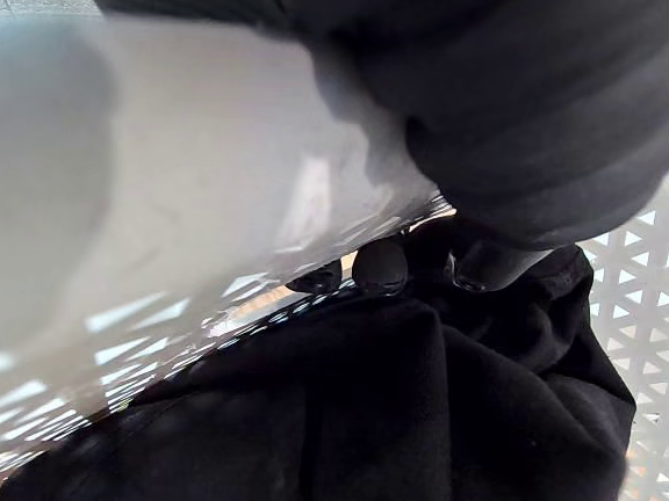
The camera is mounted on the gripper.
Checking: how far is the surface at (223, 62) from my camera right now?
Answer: 4.5 centimetres
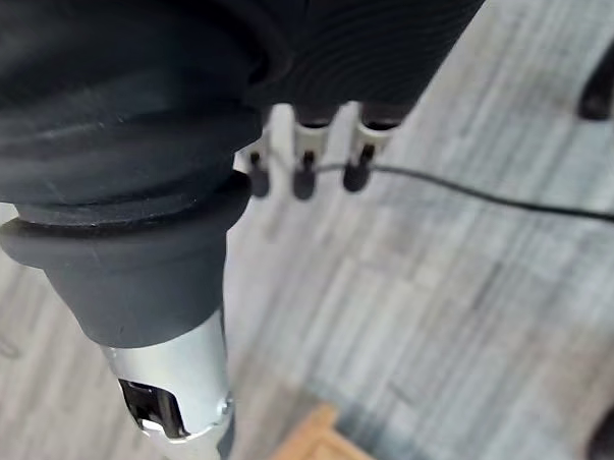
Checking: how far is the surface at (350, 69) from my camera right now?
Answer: 6.7 centimetres
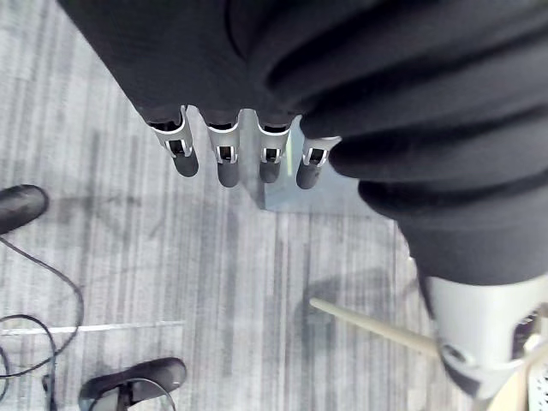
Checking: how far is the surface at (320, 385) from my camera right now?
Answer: 69.7 centimetres
